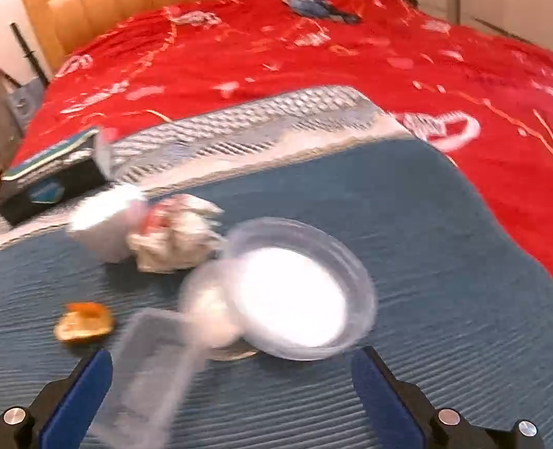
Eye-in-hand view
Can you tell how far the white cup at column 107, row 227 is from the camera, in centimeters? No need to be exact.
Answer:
20
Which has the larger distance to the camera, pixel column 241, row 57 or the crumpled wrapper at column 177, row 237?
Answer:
pixel column 241, row 57
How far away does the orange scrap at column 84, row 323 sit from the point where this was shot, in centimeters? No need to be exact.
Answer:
19
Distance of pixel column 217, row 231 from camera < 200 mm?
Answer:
nope
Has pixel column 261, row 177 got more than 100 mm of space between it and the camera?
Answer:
yep
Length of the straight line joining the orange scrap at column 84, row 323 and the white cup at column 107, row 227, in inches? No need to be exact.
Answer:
3
